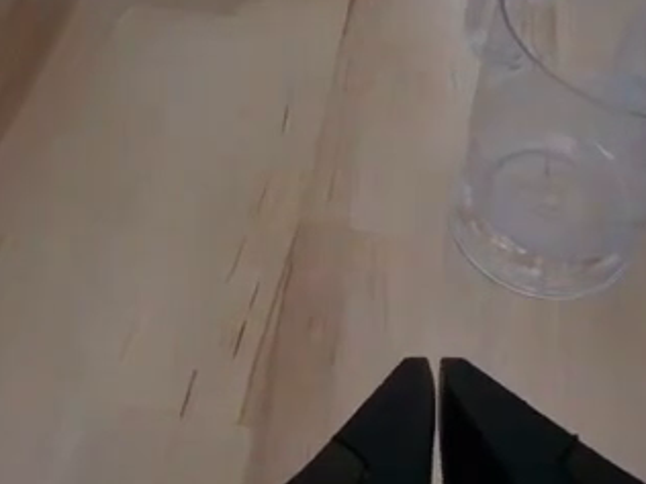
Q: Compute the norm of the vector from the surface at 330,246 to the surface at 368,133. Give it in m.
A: 0.055 meters
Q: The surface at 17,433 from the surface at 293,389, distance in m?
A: 0.075 meters
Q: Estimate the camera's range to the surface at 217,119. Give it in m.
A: 0.258 meters
